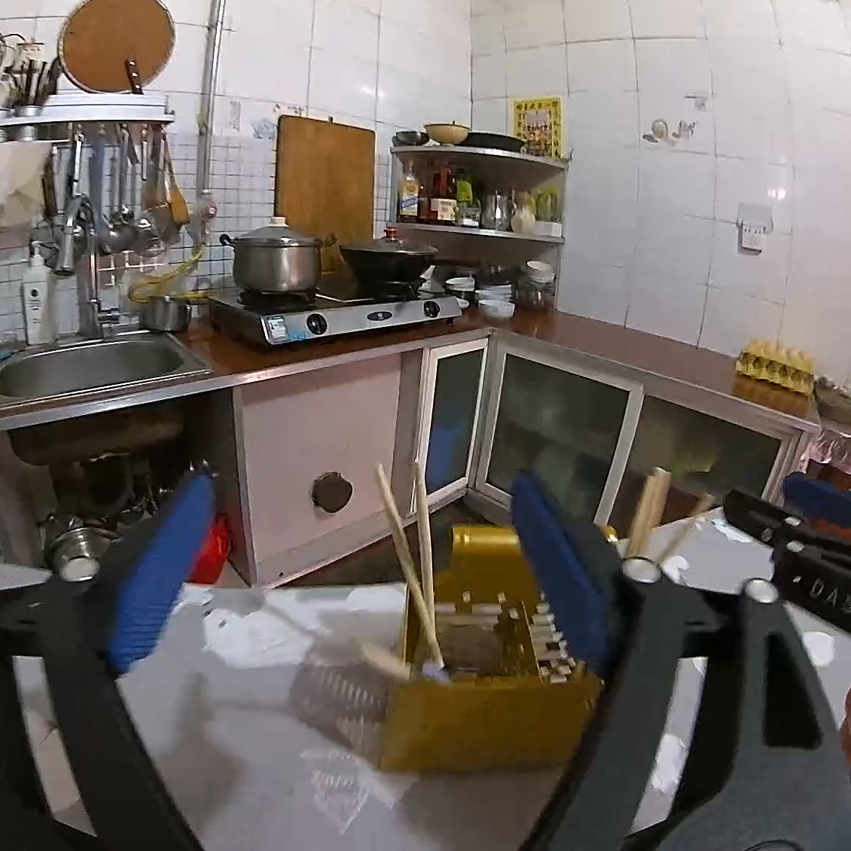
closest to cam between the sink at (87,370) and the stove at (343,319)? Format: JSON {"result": "sink"}
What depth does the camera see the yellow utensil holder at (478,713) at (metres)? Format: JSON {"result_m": 0.19}
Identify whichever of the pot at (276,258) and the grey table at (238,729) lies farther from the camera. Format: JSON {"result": "pot"}
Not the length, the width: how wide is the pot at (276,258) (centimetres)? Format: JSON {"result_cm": 23}
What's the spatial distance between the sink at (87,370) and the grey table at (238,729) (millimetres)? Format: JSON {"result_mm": 899}
